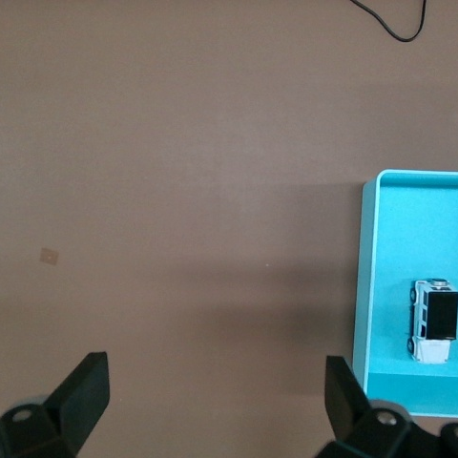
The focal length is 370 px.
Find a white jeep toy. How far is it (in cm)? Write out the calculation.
Pixel: (434, 296)
Opposite edges: (430, 363), (435, 278)
Span in the image = sqrt((435 - 430)^2 + (363 - 278)^2) = 85 px
True span: about 12.7 cm
Depth = focal length * true span / span in the image = 370 * 12.7 / 85 = 55.3 cm
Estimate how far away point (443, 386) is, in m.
0.55
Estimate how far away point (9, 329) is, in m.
0.61
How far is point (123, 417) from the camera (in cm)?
61.1
